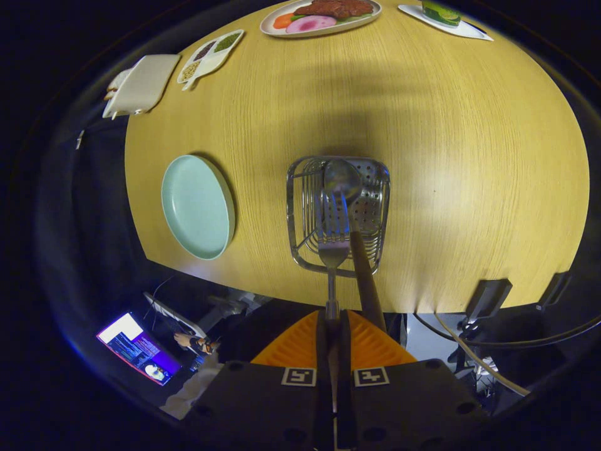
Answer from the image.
<question>Distance of the round pale-green plate at pixel x=197, y=207 from camera < 21 centimeters? Return a boolean.</question>
<answer>false</answer>
<question>Depth reading at the light wooden counter at pixel x=461, y=156 in centimeters?</question>
<answer>15.9</answer>
<question>How far from the camera would you say the surface at x=451, y=166 is in centimeters?</question>
<answer>16.8</answer>
<question>Which is farther out, the surface at x=383, y=270 or the surface at x=223, y=198?</question>
<answer>surface at x=223, y=198</answer>
<question>What depth would a depth sensor at the camera report for the surface at x=216, y=268 in centimeters?</question>
<answer>39.6</answer>
<question>i need the depth for the surface at x=401, y=260
(Unit: centimeters)</question>
<answer>22.8</answer>
